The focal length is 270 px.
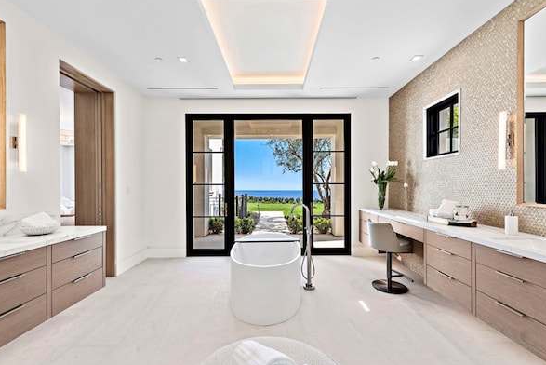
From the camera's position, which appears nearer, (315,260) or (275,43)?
(275,43)

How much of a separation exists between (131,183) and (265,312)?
2.98m

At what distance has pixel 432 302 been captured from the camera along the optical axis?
2798 mm

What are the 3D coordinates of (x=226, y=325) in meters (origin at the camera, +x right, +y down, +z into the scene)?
(-0.41, 1.26, 2.33)

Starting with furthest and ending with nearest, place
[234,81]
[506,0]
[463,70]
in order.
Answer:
[234,81]
[463,70]
[506,0]

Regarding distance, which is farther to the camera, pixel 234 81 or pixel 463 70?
pixel 234 81

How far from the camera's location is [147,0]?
212 centimetres

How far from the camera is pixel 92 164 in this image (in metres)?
3.51

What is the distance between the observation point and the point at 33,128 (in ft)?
7.85

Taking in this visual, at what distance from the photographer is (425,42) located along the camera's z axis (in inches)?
109

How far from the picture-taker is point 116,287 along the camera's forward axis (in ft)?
10.6

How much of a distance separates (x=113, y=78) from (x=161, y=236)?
2513 mm

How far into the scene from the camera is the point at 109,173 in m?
3.61

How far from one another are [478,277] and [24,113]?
3.88 metres

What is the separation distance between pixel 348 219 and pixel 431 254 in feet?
6.74

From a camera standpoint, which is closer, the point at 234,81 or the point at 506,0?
the point at 506,0

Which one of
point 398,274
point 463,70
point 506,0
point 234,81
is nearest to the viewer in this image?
point 506,0

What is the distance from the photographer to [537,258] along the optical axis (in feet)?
4.95

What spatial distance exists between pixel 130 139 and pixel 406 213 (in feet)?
13.7

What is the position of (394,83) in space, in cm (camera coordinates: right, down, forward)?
(177, -143, 390)

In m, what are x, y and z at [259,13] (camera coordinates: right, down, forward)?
(-0.13, -1.61, 2.59)

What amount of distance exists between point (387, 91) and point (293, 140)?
5.48 ft

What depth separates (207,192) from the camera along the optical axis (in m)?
4.66
